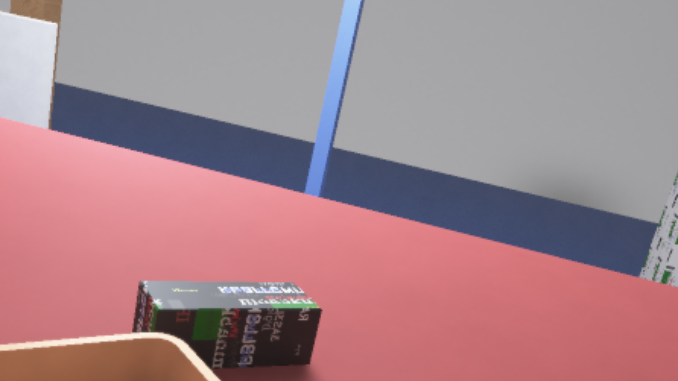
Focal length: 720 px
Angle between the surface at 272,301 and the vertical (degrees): 89
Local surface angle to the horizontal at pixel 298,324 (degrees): 90
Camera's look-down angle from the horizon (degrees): 12
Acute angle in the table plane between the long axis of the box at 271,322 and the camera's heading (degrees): 58
